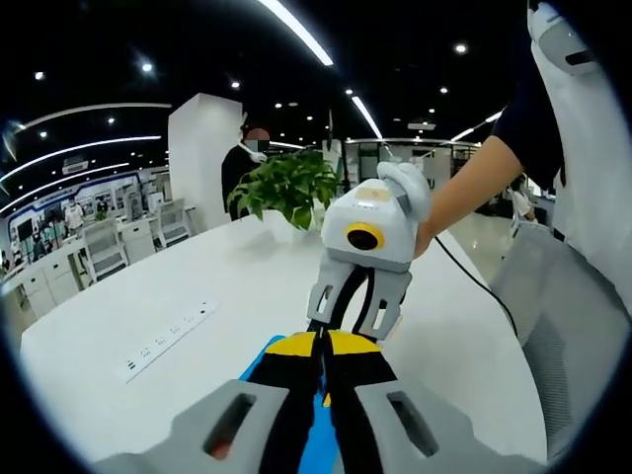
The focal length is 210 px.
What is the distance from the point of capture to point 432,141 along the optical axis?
4894 mm

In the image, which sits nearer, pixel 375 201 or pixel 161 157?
pixel 375 201

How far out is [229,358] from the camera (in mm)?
251

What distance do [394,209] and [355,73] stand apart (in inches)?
154.35

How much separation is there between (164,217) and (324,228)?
2.767 meters

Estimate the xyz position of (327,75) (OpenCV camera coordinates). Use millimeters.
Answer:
(123, -2822, 2826)

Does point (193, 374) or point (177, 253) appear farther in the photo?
point (177, 253)

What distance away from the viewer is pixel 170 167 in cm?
278.4

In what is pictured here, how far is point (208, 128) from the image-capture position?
101.50 inches

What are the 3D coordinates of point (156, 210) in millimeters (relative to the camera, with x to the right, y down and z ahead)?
(-2147, -350, 2096)

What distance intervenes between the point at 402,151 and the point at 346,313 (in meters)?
5.930

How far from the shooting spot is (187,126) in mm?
2467

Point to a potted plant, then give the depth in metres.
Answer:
(286, 188), 0.643 metres

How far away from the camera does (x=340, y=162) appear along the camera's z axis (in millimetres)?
2037

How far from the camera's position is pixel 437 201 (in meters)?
0.210

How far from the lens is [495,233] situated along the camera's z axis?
3051mm

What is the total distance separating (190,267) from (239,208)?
253 mm

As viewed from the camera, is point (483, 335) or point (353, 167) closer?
point (483, 335)
